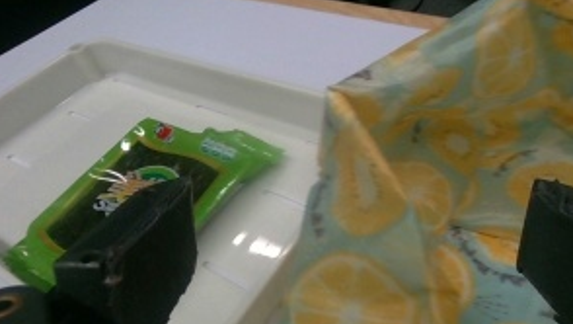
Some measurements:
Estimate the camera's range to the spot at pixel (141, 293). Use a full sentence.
The z-distance from the camera to the spot at pixel (141, 293) is 0.073 meters.
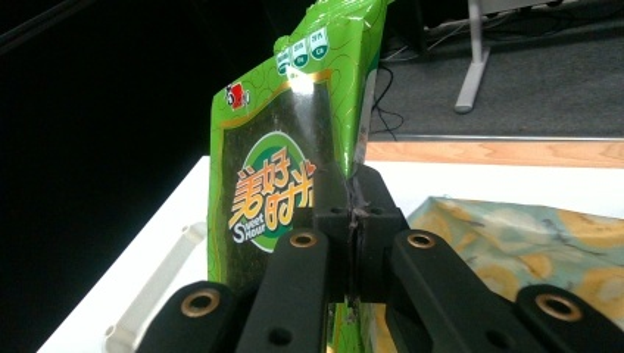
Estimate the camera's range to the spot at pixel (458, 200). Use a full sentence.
The z-distance from the camera to the spot at pixel (458, 200) is 0.241 meters.
